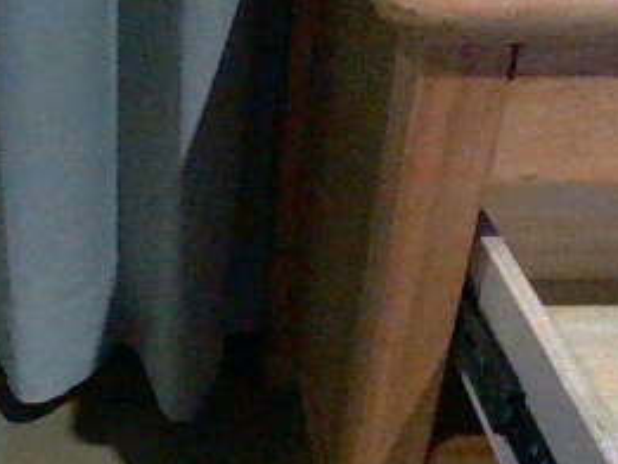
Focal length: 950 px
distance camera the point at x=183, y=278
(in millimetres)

I'd estimate 802 millimetres.

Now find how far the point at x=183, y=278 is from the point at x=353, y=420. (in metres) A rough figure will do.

Looks like 0.34 metres.

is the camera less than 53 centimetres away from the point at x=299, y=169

no

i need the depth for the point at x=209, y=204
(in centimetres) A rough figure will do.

Approximately 77 centimetres.

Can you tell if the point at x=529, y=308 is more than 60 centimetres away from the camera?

no

